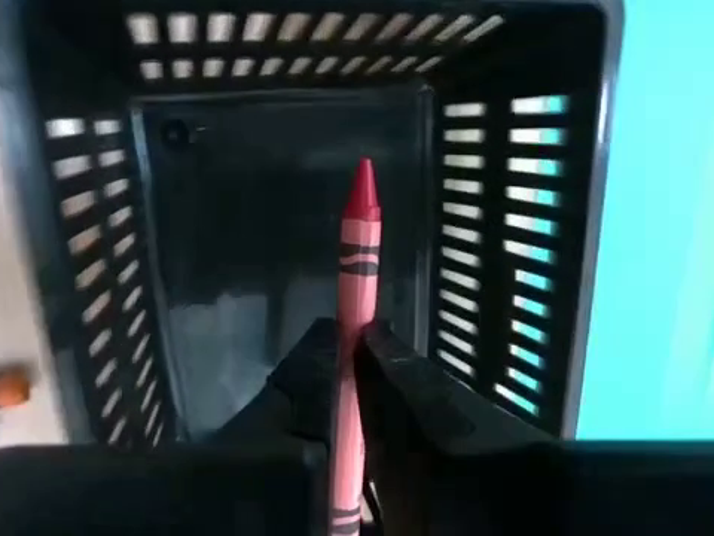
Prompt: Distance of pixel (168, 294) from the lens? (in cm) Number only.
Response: 13.5

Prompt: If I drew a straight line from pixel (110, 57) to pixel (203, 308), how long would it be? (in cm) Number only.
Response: 7.2

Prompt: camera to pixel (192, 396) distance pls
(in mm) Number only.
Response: 145

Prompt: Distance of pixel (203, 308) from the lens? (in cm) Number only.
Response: 14.0

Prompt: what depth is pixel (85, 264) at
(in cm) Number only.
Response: 9.2

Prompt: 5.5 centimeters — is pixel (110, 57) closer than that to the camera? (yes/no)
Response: no

